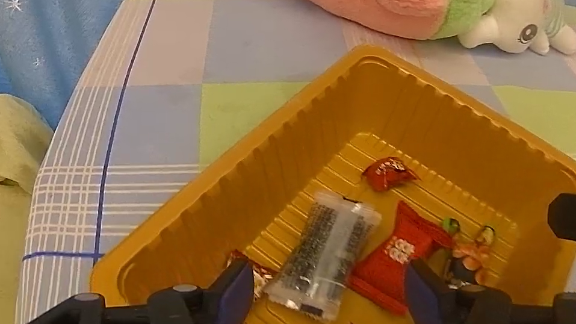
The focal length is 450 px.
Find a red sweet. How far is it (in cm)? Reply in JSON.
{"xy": [377, 276], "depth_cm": 27.3}
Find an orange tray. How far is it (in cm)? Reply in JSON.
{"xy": [480, 167], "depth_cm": 33.3}
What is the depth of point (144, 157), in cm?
33.2
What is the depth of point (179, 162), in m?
0.33
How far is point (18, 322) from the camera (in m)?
0.23
